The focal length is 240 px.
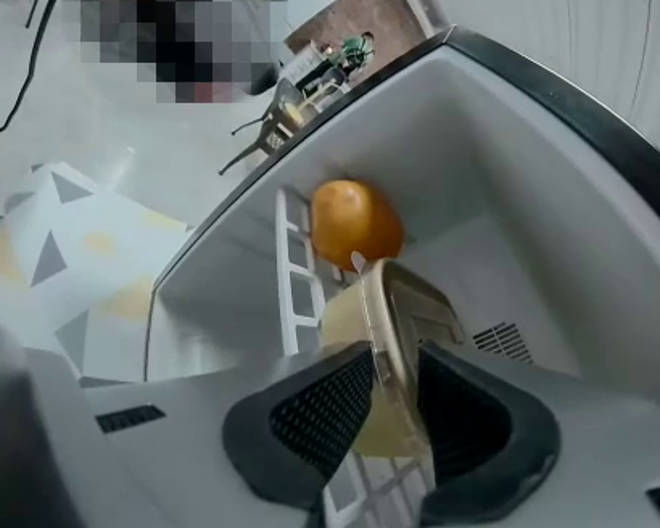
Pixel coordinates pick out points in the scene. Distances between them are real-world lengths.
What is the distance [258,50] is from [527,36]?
3172mm

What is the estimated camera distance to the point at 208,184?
1527mm

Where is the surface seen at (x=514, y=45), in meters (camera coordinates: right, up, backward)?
(1.982, 2.494, -1.555)

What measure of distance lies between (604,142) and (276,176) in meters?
0.201

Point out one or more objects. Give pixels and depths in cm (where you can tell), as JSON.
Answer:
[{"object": "white wire shelf", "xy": [301, 290]}, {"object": "beige translucent plastic container", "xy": [401, 308]}, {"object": "round orange fruit", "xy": [354, 222], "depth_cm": 16.0}]

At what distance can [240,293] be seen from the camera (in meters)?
0.311

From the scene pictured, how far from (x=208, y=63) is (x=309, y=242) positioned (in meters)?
0.142

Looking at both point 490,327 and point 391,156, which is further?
point 490,327

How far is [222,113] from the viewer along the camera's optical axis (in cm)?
189.8

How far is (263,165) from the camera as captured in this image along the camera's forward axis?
0.204m

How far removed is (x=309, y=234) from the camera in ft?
0.612

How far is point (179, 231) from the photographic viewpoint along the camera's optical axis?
17.57 inches

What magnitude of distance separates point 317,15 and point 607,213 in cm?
482.0

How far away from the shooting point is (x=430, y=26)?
8.577 ft

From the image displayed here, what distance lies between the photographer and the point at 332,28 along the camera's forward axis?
298.1 cm

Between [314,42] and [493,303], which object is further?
[314,42]

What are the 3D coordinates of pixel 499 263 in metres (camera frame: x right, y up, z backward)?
(0.184, -0.005, -0.227)

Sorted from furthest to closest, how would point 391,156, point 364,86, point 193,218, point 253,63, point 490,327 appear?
point 193,218 > point 490,327 > point 391,156 > point 364,86 > point 253,63
